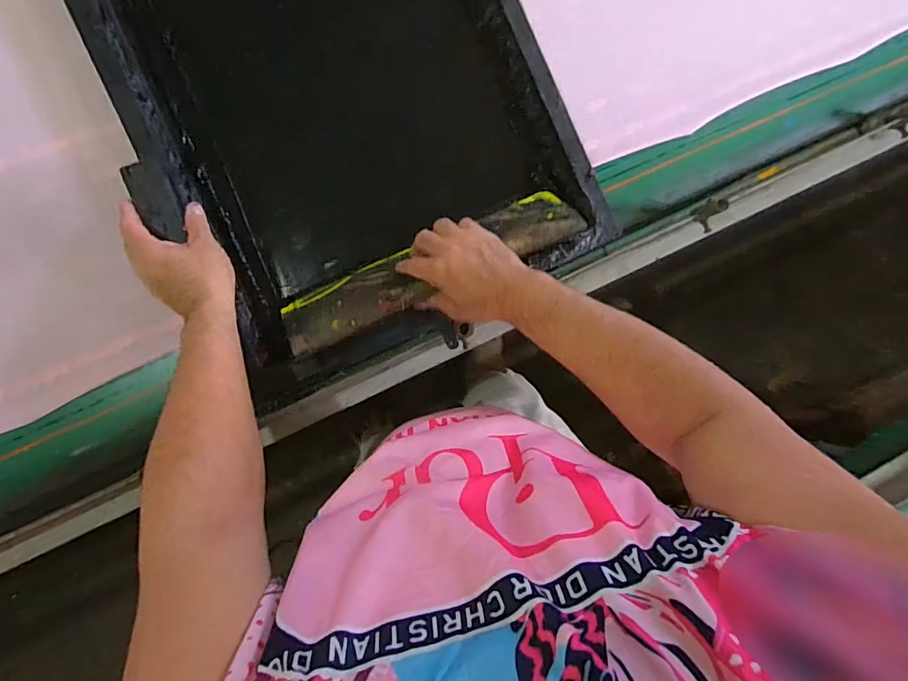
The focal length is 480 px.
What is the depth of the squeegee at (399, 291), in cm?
59.7
